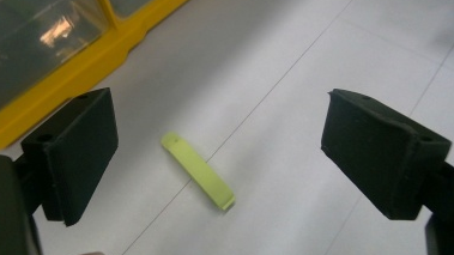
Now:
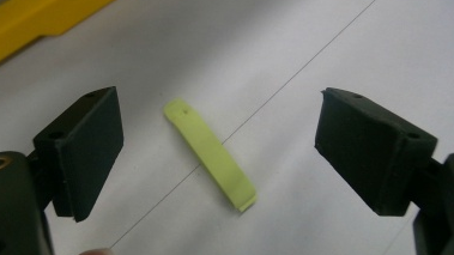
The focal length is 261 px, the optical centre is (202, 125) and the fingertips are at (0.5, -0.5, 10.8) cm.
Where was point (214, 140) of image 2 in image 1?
[198, 159]
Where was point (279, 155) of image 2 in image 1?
[251, 165]
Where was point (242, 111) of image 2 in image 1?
[220, 136]
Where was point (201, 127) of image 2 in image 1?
[189, 151]
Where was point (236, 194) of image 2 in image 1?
[219, 197]
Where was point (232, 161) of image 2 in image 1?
[214, 172]
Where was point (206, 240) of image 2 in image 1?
[199, 235]
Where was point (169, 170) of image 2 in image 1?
[168, 186]
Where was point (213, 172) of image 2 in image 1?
[200, 182]
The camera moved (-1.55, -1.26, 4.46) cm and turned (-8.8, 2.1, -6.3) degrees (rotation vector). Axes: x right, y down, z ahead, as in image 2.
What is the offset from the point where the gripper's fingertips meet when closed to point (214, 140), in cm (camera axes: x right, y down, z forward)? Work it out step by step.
In image 1: (198, 159)
Lens distortion: small
With the camera's turn undone = (198, 159) rotated by (8.8, -2.1, 6.3) degrees = (187, 118)
Parallax in x = 187 − 214 = -27 px
Pixels from centre = 187 − 202 = -15 px
Depth = (focal length × move right − pixels from centre × move ahead) ÷ parallax = (261 × (-1.55) − (-15) × 4.46) ÷ (-27) = (-404.55 − (-66.9)) ÷ (-27) = -337.65 ÷ (-27) = 12.5 cm
Right of the camera = (x − centre x) × depth ÷ focal length = (214 − 202) × 12.5 ÷ 261 = 0.6 cm
Down from the camera = (y − centre y) × depth ÷ focal length = (140 − 125) × 12.5 ÷ 261 = 0.7 cm
From the fingertips = (right, down, depth) − fingertips = (0.6, 0.7, 12.5) − (0.5, -0.5, 10.8) = (0.1, 1.2, 1.7) cm
If I closed now, would that point be between the fingertips? maybe
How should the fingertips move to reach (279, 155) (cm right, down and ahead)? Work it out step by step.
In image 1: (251, 165)
Lens distortion: small
With the camera's turn undone = (251, 165) rotated by (8.8, -2.1, 6.3) degrees = (238, 129)
Parallax in x = 238 − 279 = -41 px
Pixels from centre = 238 − 202 = 36 px
Depth = (focal length × move right − pixels from centre × move ahead) ÷ parallax = (261 × (-1.55) − 36 × 4.46) ÷ (-41) = (-404.55 − 160.56) ÷ (-41) = -565.11 ÷ (-41) = 13.8 cm
Right of the camera = (x − centre x) × depth ÷ focal length = (279 − 202) × 13.8 ÷ 261 = 4.1 cm
Down from the camera = (y − centre y) × depth ÷ focal length = (155 − 125) × 13.8 ÷ 261 = 1.6 cm
From the fingertips = (right, down, depth) − fingertips = (4.1, 1.6, 13.8) − (0.5, -0.5, 10.8) = (3.6, 2.1, 3.0) cm
If I closed now, would that point be between the fingertips? no
